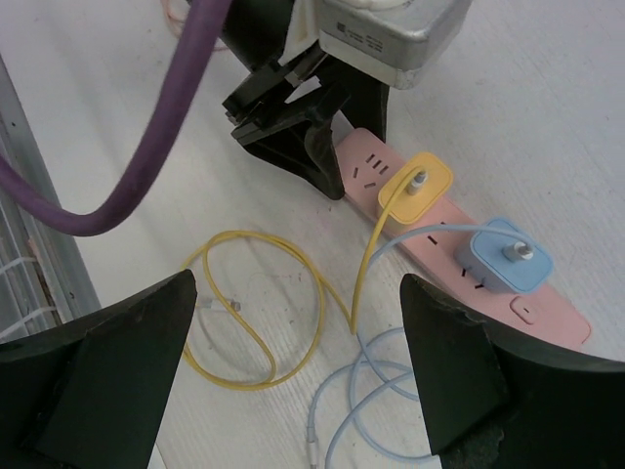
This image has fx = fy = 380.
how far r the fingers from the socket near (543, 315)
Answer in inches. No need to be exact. Distance is 7 in.
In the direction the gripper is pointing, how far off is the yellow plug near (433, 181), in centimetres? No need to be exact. 8 cm along the approach axis.
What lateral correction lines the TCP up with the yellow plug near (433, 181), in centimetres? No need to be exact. From here, 7 cm to the right.
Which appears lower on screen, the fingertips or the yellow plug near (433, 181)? In the shot, the fingertips appear lower than the yellow plug near (433, 181).
